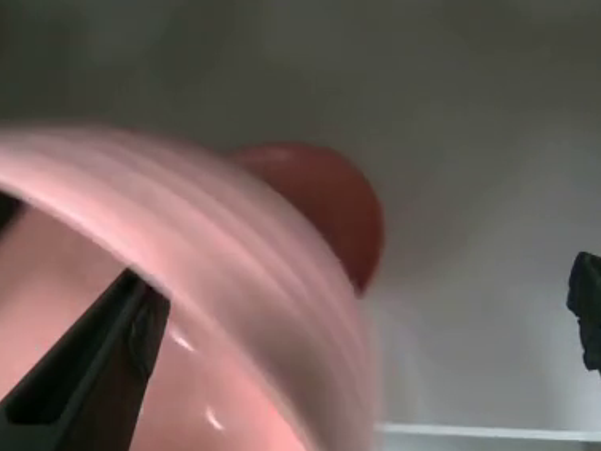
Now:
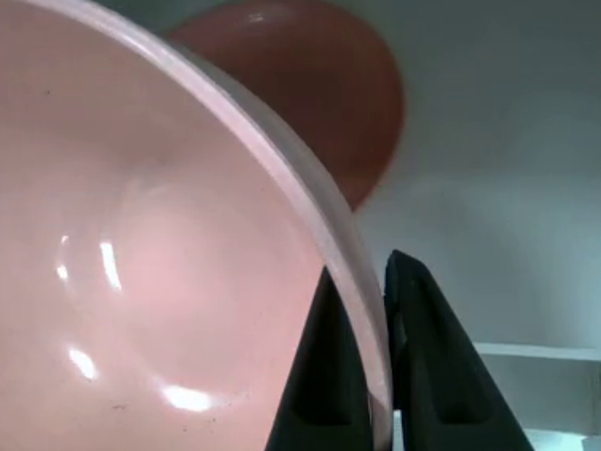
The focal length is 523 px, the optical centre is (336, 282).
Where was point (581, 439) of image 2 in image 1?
out of view
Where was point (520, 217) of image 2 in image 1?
[483, 320]
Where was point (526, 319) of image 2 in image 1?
[490, 406]
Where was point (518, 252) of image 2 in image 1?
[483, 349]
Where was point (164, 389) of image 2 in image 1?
out of view
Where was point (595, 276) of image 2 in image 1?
[546, 369]
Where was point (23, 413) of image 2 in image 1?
out of view
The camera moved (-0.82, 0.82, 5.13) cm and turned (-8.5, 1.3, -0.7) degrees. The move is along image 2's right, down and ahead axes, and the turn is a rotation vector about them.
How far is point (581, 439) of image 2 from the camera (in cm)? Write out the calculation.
Match in image 1: out of view, so can't triangulate
Estimated depth ≈ 45.7 cm
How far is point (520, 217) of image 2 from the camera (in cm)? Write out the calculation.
Match in image 1: (483, 320)
Lens distortion: small
With the camera's turn undone = (483, 320) rotated by (8.5, -1.3, 0.7) degrees = (470, 244)
Shift in x = 470 - 520 = -50 px
Pixels from centre = 470 - 336 = 134 px
Depth = (focal length · move right - pixels from centre · move ahead) / shift = (523 · (-0.82) - 134 · 5.13) / (-50) = (-428.86 - 687.42) / (-50) = -1116.28 / (-50) = 22.3 cm
